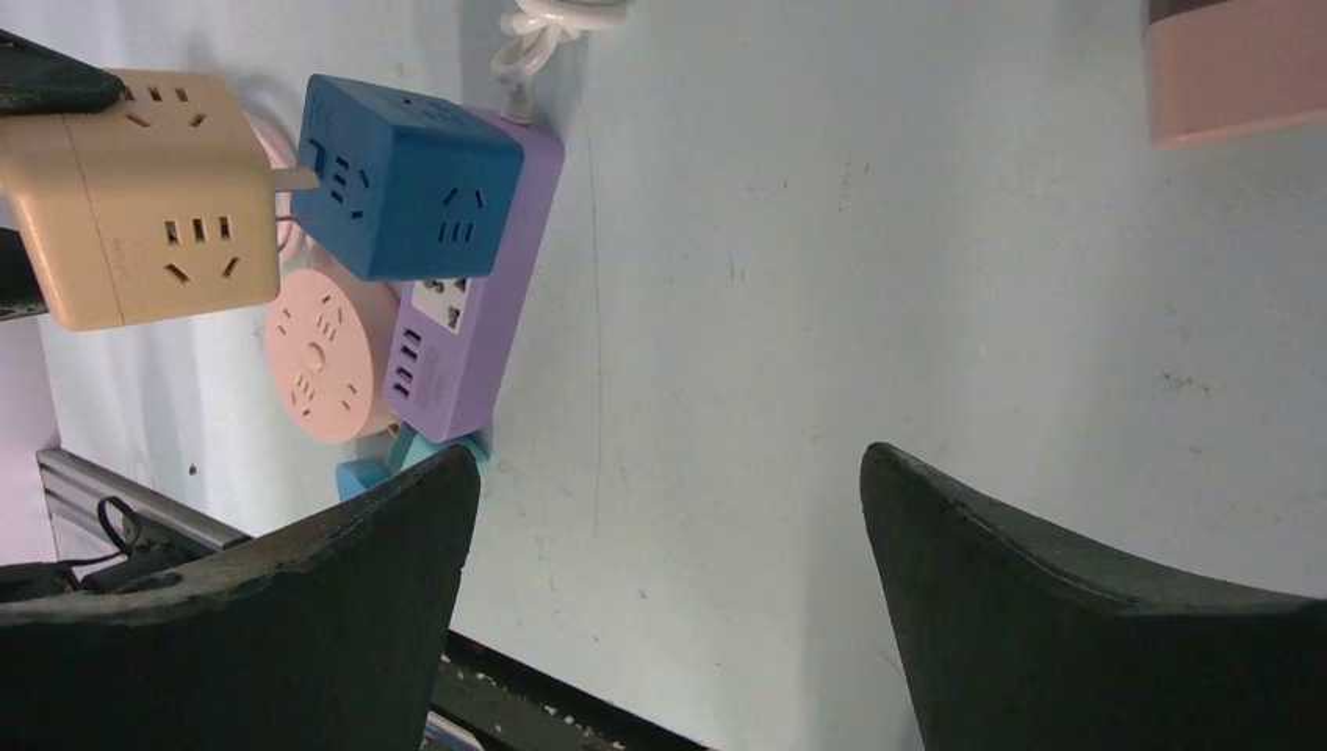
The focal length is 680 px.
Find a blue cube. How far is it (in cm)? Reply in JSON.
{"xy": [404, 174], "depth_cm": 23.5}
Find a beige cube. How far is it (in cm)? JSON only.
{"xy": [151, 197], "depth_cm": 17.5}
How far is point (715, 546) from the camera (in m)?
0.302
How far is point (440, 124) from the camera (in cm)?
24.9
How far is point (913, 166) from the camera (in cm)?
23.1
